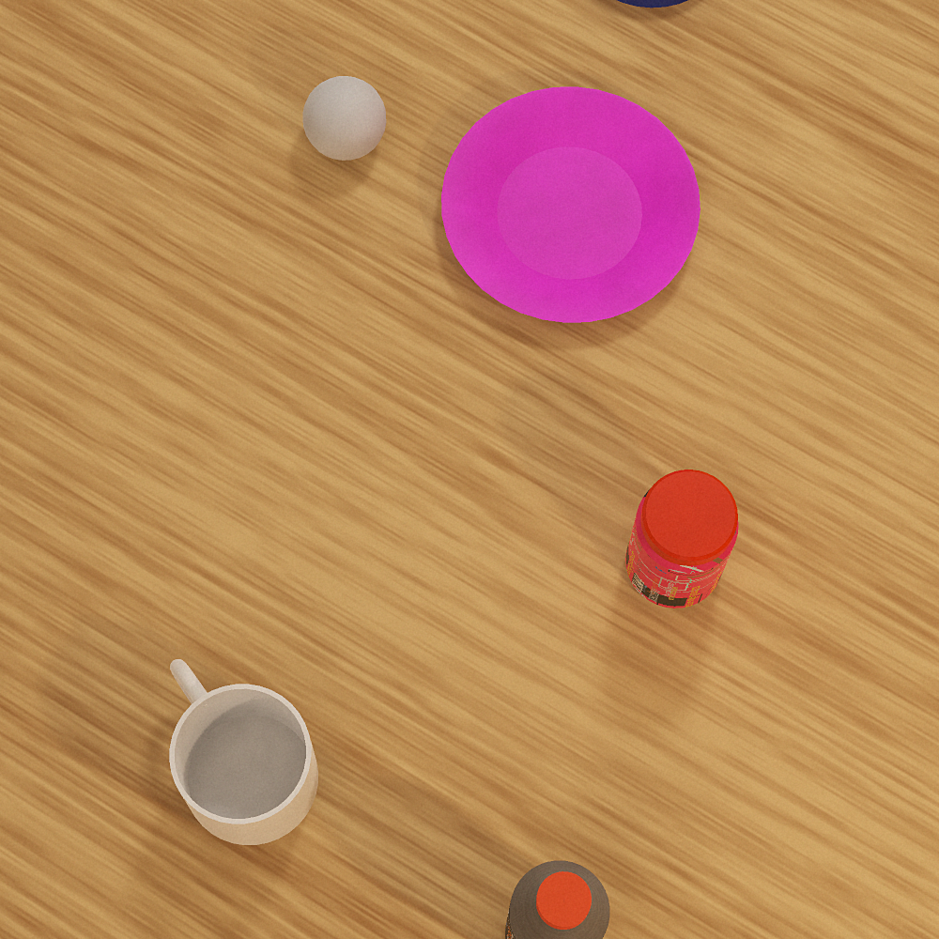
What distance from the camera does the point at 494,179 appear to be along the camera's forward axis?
5.059ft

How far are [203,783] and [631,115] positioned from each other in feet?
1.761

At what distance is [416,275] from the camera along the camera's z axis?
1527 millimetres

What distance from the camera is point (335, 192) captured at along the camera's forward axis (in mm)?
1546

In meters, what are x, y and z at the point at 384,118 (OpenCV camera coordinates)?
(-0.057, -0.237, 1.525)

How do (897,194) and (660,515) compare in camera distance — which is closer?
(660,515)

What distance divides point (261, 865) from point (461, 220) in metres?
0.449

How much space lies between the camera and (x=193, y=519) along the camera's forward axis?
147.1 cm

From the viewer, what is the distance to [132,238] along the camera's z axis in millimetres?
1533

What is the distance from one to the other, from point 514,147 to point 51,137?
319 millimetres

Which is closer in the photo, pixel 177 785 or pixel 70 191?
pixel 177 785

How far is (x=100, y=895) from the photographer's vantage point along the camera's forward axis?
139.4 centimetres

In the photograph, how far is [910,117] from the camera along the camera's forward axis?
61.73 inches

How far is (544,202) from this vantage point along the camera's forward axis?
1.540 metres

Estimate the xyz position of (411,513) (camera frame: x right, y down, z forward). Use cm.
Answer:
(-3.8, 2.8, 147.4)

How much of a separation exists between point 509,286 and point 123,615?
0.335 metres
